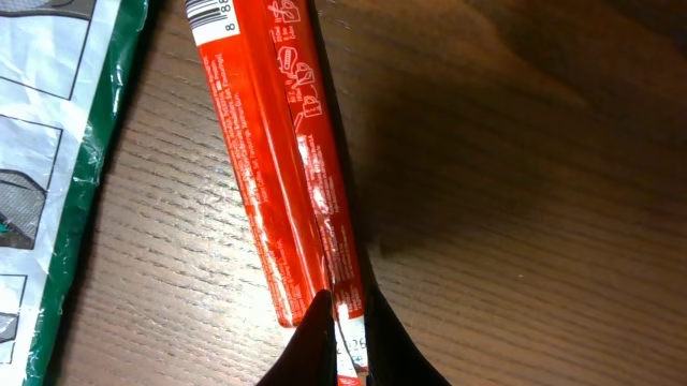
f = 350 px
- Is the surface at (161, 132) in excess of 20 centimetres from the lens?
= No.
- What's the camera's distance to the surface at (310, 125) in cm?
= 8.8
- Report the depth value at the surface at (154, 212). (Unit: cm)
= 10.9
